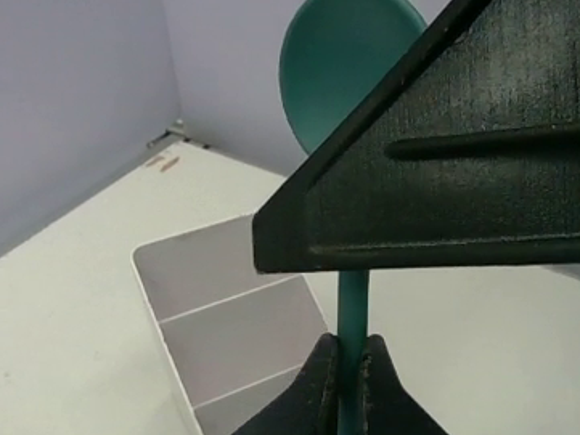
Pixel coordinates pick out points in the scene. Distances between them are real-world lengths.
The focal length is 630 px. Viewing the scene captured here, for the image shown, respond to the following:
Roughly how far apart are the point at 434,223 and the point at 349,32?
0.154 ft

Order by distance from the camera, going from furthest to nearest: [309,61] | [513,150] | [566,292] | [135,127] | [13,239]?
[135,127]
[13,239]
[566,292]
[309,61]
[513,150]

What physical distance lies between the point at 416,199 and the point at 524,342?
1.363ft

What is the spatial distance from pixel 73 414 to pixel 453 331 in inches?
11.67

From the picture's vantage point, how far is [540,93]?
114 millimetres

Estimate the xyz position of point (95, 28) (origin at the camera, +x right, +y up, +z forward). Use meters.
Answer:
(-0.188, 0.185, 0.669)

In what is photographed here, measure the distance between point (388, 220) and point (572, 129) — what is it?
0.126 ft

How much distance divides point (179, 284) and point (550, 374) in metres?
0.29

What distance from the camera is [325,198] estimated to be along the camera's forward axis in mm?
127

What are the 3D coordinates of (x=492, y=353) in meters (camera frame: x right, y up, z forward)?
(0.162, -0.109, 0.479)

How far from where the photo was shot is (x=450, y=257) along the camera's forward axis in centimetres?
11.6

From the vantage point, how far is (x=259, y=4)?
2.171 ft

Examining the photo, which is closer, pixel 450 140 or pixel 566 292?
pixel 450 140

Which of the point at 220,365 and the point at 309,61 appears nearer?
the point at 309,61

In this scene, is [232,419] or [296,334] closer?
[232,419]

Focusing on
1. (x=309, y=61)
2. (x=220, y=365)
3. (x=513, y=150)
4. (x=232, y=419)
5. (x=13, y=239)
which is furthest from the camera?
(x=13, y=239)

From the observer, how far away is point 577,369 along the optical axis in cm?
46.1

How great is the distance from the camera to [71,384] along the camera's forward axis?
0.48 meters

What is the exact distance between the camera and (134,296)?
21.96 inches

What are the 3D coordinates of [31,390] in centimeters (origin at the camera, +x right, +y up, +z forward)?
(-18.9, -12.9, 48.1)

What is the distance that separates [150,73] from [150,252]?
1.309ft

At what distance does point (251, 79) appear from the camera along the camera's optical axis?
720mm

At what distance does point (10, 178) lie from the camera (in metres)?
0.64
